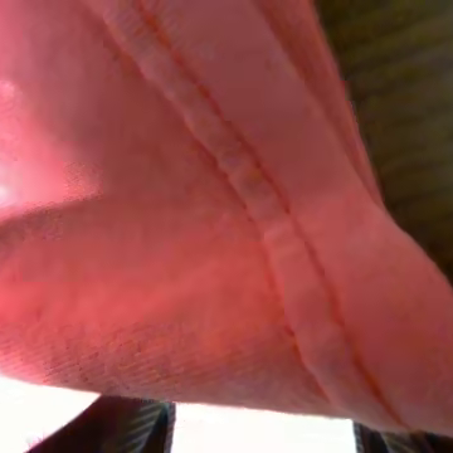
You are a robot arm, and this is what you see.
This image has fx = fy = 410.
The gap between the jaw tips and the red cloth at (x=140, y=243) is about 4.5 cm.
